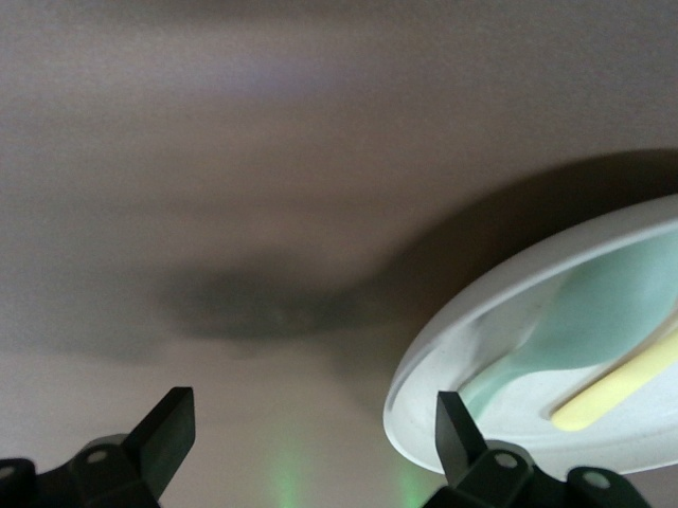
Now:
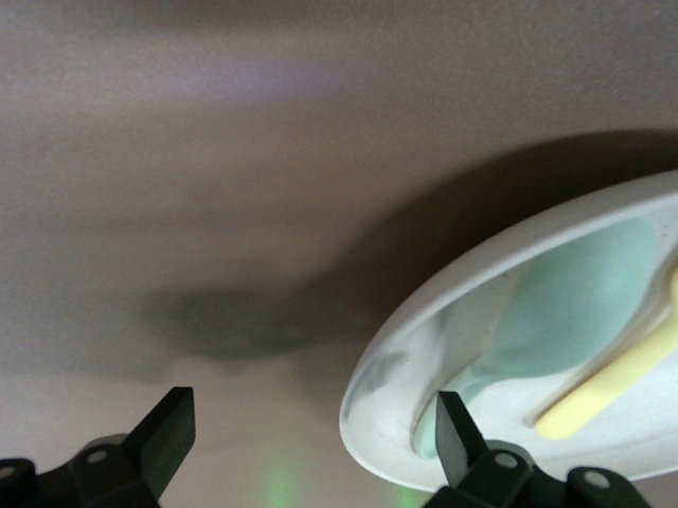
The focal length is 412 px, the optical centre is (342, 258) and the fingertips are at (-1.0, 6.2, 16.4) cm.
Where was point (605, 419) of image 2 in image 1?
[616, 414]
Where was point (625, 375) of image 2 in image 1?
[641, 372]
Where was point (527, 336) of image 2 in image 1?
[561, 333]
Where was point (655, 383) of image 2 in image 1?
[665, 382]
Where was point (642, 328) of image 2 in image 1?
[666, 328]
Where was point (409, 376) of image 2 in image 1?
[442, 366]
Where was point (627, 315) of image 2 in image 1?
[663, 315]
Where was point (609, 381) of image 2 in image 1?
[626, 378]
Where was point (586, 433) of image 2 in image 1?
[597, 426]
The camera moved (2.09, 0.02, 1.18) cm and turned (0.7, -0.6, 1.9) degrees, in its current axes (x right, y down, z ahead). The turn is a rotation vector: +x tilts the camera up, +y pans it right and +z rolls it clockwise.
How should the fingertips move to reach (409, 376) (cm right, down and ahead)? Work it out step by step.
In image 1: (442, 366)
Lens distortion: small
With the camera's turn undone = (442, 366) rotated by (-0.7, 0.6, -1.9) degrees = (451, 368)
Shift in x = 451 - 409 = 42 px
Pixels from centre = 451 - 342 = 109 px
Depth = (focal length · move right - pixels from centre · move ahead) / shift = (412 · 2.09 - 109 · 1.18) / 42 = (861.08 - 128.62) / 42 = 732.46 / 42 = 17.4 cm
Right of the camera = (x - centre x) · depth / focal length = (409 - 342) · 17.4 / 412 = 2.8 cm
Down from the camera = (y - centre y) · depth / focal length = (376 - 258) · 17.4 / 412 = 5.0 cm
Offset = (right, down, depth) - fingertips = (2.8, 5.0, 17.4) - (-1.0, 6.2, 16.4) = (3.8, -1.2, 1.0) cm
Between the fingers? maybe
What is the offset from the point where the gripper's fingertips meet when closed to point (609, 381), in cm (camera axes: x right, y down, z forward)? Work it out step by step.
In image 1: (626, 378)
Lens distortion: small
With the camera's turn undone = (626, 378) rotated by (-0.7, 0.6, -1.9) degrees = (637, 375)
Shift in x = 637 - 609 = 28 px
Pixels from centre = 637 - 342 = 295 px
Depth = (focal length · move right - pixels from centre · move ahead) / shift = (412 · 2.09 - 295 · 1.18) / 28 = (861.08 - 348.1) / 28 = 512.98 / 28 = 18.3 cm
Right of the camera = (x - centre x) · depth / focal length = (609 - 342) · 18.3 / 412 = 11.9 cm
Down from the camera = (y - centre y) · depth / focal length = (381 - 258) · 18.3 / 412 = 5.5 cm
Offset = (right, down, depth) - fingertips = (11.9, 5.5, 18.3) - (-1.0, 6.2, 16.4) = (12.9, -0.7, 1.9) cm
Between the fingers? no
